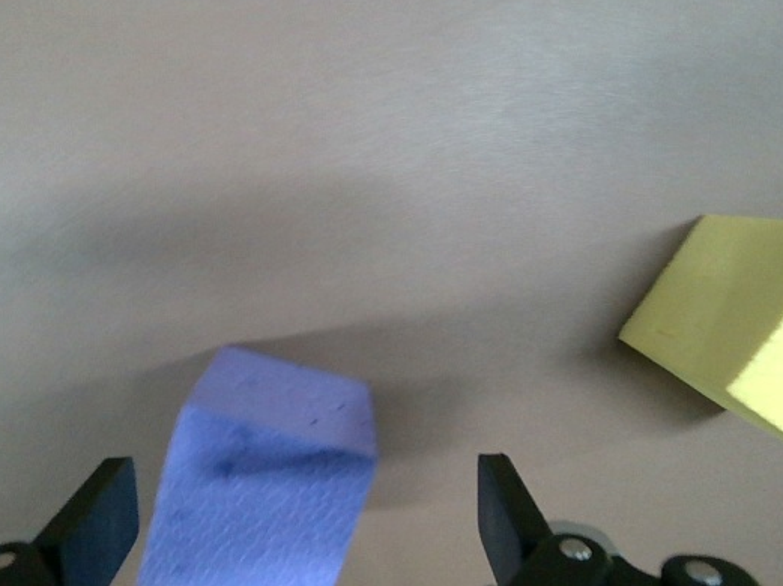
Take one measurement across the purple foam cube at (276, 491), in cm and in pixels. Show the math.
Real size ≈ 5.9 cm
Edges: (164, 462), (360, 514)
Apparent size = √((360 - 164)² + (514 - 462)²) = 203 px
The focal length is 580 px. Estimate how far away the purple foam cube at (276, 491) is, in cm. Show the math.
Depth = focal length × real size / apparent size = 580 × 5.9 / 203 = 16.9 cm
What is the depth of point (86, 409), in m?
0.229
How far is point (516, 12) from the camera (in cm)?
21.2
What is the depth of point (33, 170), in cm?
21.6
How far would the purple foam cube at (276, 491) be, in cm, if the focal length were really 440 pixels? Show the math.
Depth = focal length × real size / apparent size = 440 × 5.9 / 203 = 12.8 cm
